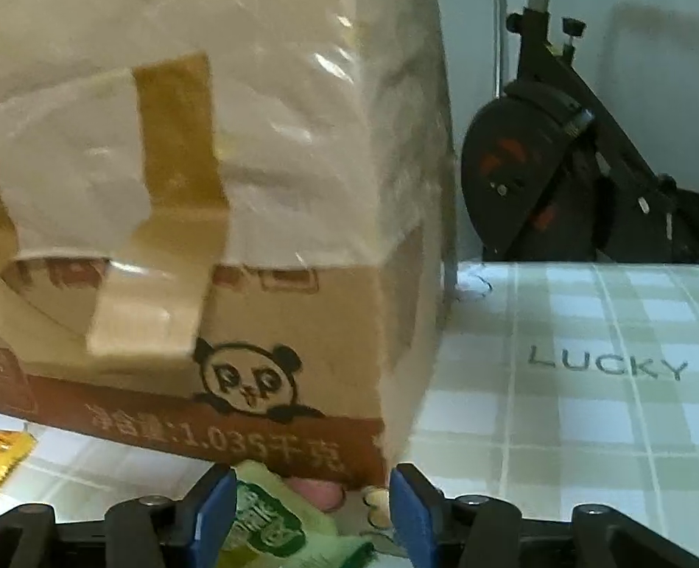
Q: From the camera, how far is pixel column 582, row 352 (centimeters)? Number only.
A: 28.6
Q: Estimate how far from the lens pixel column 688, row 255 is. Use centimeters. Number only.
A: 93.8
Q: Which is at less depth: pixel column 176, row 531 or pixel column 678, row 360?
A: pixel column 176, row 531
